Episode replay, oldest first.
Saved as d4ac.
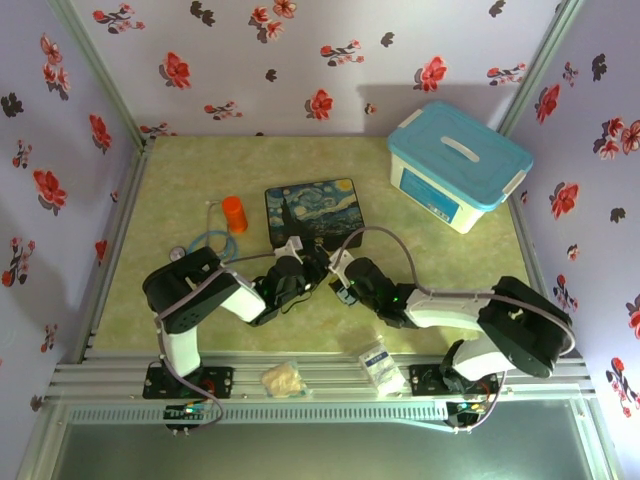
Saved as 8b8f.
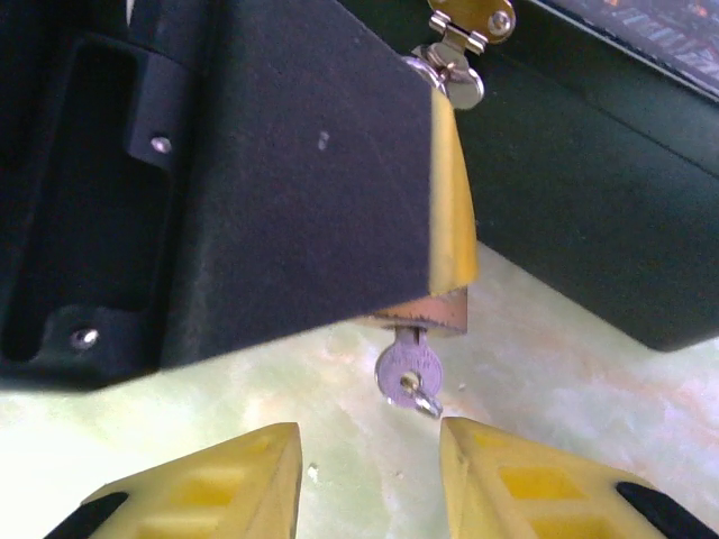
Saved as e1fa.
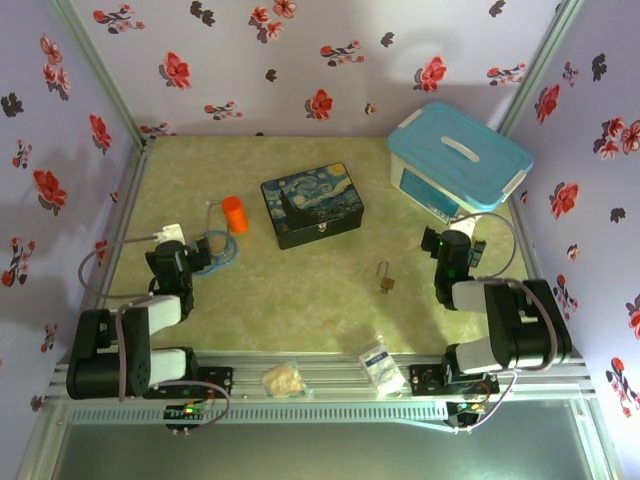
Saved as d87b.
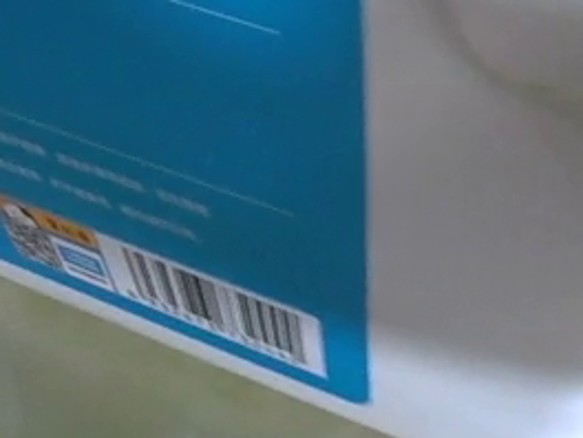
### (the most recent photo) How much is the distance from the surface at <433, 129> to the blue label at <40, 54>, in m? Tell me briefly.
Somewhere around 0.064 meters.

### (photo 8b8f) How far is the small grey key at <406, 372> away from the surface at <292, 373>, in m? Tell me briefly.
Somewhere around 0.060 meters.

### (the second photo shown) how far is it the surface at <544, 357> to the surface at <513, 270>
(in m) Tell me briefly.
Around 0.035 meters, point to point.

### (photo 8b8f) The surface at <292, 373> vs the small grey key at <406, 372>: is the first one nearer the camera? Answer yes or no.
no

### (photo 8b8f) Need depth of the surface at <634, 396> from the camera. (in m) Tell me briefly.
About 0.157 meters.

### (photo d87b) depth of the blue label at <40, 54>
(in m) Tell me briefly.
0.137 meters, roughly.

